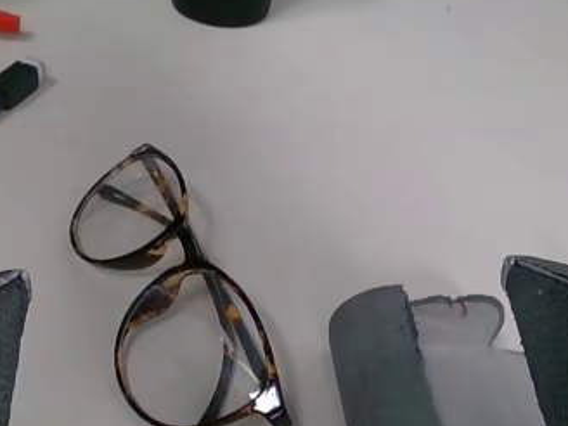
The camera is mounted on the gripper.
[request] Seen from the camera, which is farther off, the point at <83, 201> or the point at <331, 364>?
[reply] point at <83, 201>
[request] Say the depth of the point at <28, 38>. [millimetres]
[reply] 353
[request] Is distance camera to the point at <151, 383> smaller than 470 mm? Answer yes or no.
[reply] Yes
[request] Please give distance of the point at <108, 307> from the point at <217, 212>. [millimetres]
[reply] 65
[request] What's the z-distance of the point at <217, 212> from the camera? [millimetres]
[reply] 272
